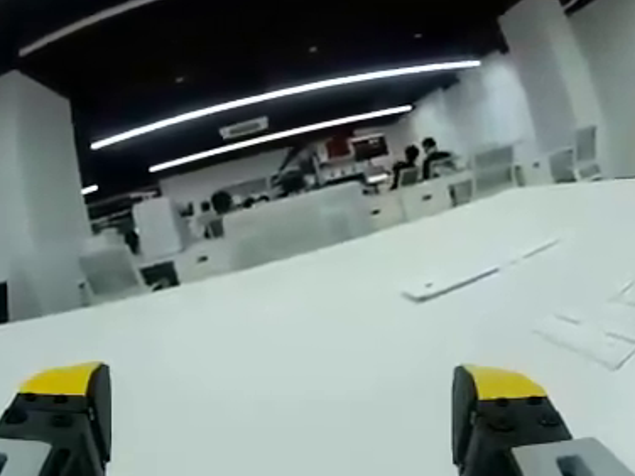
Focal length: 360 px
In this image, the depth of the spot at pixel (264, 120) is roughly 4631mm.
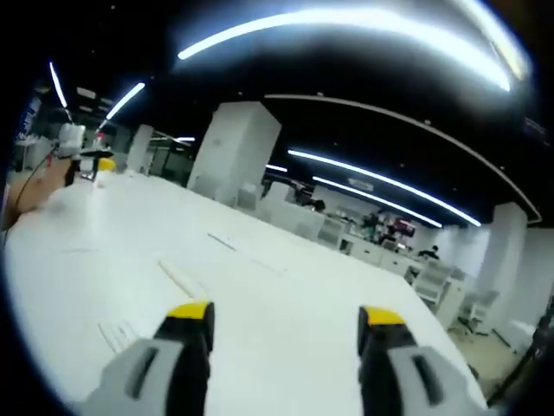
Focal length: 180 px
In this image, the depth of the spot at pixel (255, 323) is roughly 206mm.
